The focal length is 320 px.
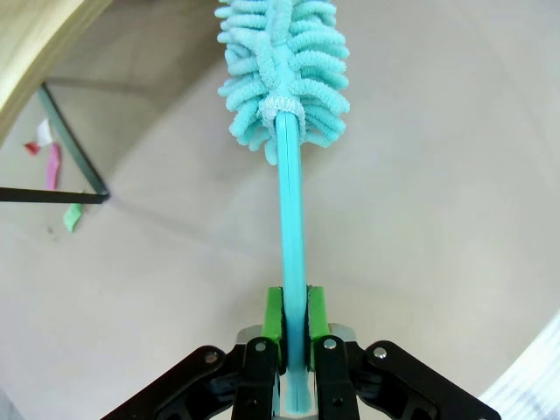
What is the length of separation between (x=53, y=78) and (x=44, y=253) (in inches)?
7.91

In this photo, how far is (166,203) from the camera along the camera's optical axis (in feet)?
0.858

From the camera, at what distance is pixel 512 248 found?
9.38 inches

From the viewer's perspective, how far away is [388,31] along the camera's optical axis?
0.800 feet

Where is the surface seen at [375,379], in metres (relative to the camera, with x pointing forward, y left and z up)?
(0.092, -0.030, -0.054)

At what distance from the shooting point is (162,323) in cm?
26.4

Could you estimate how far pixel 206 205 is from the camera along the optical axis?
25.9cm

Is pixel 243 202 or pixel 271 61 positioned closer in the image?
pixel 271 61

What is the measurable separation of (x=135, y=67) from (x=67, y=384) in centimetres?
36.4

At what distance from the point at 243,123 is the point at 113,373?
0.292m

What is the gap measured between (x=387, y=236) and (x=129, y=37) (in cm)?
31.7

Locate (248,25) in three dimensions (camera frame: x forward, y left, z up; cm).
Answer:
(13.1, 1.7, 9.0)

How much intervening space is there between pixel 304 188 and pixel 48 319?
1.044 ft

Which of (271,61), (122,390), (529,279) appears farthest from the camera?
(122,390)

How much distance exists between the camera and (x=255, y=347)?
0.103 metres

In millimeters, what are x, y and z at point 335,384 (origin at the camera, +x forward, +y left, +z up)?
(84, -15, -50)

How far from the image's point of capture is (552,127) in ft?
0.757

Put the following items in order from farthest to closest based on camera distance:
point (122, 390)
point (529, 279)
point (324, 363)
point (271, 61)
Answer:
point (122, 390) > point (529, 279) > point (271, 61) > point (324, 363)

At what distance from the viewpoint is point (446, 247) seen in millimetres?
244

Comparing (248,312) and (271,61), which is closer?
(271,61)

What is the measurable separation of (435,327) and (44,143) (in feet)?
1.438

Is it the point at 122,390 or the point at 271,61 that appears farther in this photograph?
the point at 122,390

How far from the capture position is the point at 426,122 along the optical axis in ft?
0.797
